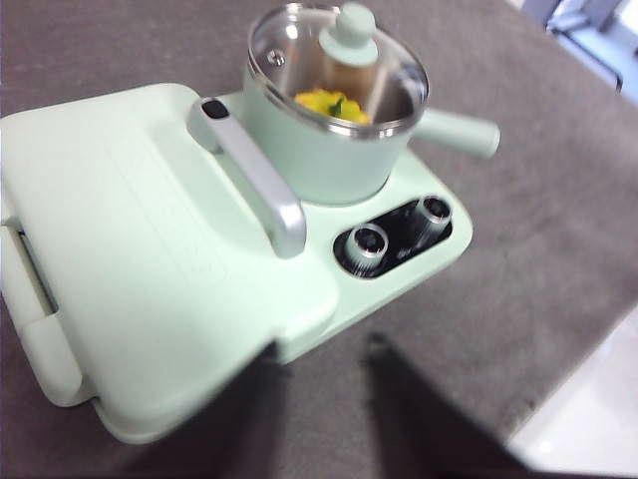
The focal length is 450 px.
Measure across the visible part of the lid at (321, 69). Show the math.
Actual span ≈ 15.4 cm
Endpoints: (249, 69), (424, 69)
Apparent span = 424 − 249 = 175 px
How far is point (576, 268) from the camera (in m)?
0.525
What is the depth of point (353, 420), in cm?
36.0
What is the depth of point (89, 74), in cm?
50.4
